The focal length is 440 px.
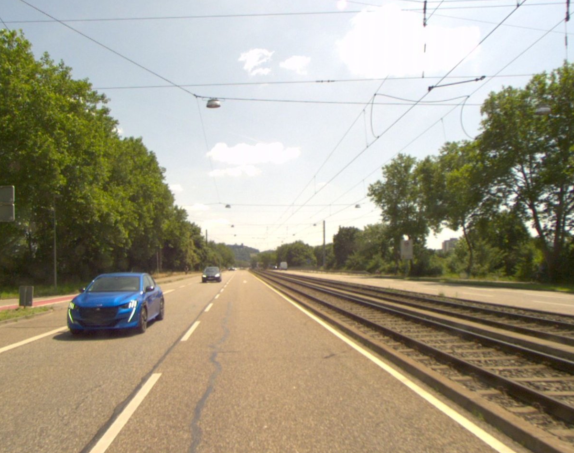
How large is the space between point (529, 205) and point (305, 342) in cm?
3994

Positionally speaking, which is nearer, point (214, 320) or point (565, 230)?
point (214, 320)

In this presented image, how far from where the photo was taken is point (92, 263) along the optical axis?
148 ft

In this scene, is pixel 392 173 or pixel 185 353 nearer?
pixel 185 353

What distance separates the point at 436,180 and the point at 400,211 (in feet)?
27.3

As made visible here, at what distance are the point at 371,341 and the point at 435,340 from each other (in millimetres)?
1582

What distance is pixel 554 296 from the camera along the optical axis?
25027 mm

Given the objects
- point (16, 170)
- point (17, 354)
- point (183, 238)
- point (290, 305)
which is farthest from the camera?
point (183, 238)

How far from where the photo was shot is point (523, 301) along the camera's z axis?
2037 cm

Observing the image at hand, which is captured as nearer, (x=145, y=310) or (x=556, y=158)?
(x=145, y=310)

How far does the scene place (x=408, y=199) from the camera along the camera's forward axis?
61.1 m

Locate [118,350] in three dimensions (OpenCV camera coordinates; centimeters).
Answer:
(-350, 254, 839)

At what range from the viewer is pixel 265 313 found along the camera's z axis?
1474cm

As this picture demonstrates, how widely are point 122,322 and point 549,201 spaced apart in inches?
1491

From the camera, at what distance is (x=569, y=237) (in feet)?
123

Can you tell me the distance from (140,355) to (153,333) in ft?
9.30

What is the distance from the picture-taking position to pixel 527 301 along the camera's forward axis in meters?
20.3

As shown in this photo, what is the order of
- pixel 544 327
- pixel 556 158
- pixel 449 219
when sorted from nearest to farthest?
pixel 544 327 < pixel 556 158 < pixel 449 219

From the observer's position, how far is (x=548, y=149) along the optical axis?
3913cm

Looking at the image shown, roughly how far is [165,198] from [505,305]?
43274 mm

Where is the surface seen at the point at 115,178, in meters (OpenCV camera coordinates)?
(-16.01, -4.35, 39.28)

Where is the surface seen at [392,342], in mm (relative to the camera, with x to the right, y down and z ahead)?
(2214, 2539, 9481)

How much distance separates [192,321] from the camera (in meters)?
12.7
